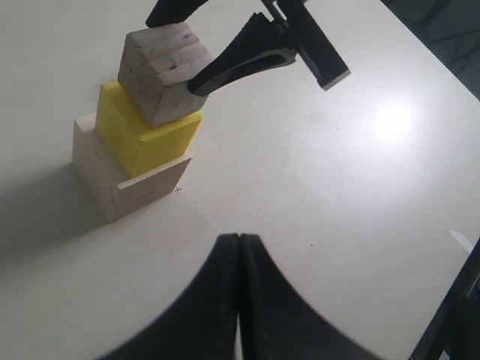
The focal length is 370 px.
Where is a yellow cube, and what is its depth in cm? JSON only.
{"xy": [140, 146], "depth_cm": 28.0}
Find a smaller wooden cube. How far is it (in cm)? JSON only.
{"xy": [162, 56], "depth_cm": 25.2}
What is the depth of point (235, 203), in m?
0.439
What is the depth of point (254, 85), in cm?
55.4
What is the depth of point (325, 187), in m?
0.509
